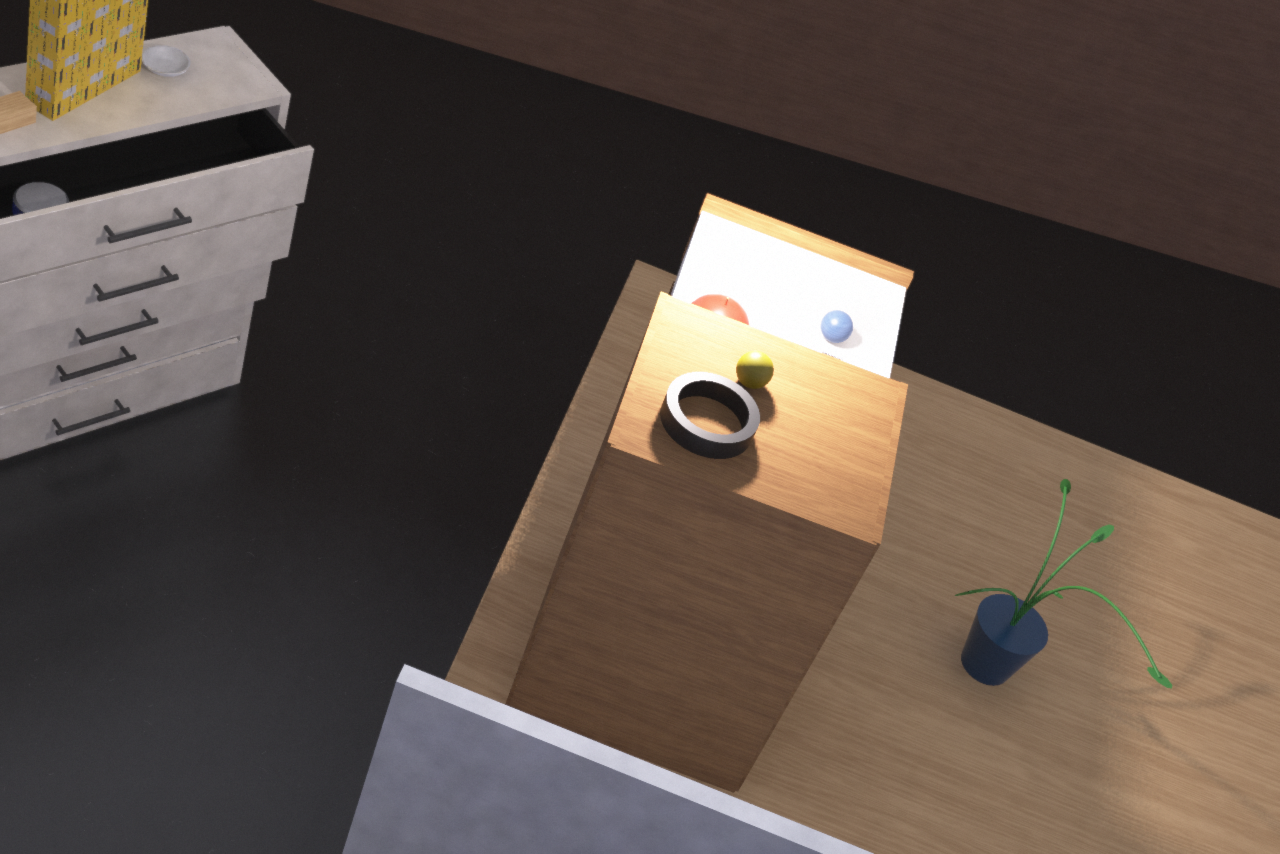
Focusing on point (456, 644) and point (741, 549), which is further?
point (456, 644)

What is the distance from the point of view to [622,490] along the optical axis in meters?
1.80

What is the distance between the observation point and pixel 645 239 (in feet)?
13.88

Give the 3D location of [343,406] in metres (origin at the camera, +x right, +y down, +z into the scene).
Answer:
(-0.594, -0.041, 3.578)

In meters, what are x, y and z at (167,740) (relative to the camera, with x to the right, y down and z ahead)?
(-0.778, 0.516, 2.943)

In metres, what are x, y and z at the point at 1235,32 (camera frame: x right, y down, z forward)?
(1.451, -0.961, 4.355)

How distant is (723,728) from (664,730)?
0.07m

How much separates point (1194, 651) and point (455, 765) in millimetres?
1295

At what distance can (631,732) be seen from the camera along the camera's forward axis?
2048 mm

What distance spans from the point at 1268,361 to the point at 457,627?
2426mm

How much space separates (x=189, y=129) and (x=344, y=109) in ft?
3.90

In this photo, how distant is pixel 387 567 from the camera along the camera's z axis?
3.33m

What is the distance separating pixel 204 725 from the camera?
9.784 feet

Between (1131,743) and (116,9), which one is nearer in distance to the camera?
(1131,743)

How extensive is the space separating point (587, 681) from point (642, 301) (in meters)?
0.80

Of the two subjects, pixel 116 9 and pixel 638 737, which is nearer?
pixel 638 737

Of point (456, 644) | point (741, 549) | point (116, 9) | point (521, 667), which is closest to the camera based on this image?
point (741, 549)

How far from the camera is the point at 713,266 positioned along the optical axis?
2.17 metres

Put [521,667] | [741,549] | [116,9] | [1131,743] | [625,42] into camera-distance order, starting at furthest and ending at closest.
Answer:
1. [625,42]
2. [116,9]
3. [1131,743]
4. [521,667]
5. [741,549]

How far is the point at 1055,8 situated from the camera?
4.36 m

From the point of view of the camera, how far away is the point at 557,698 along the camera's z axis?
2.04 meters

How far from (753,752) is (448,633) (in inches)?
52.13

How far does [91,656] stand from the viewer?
118.64 inches
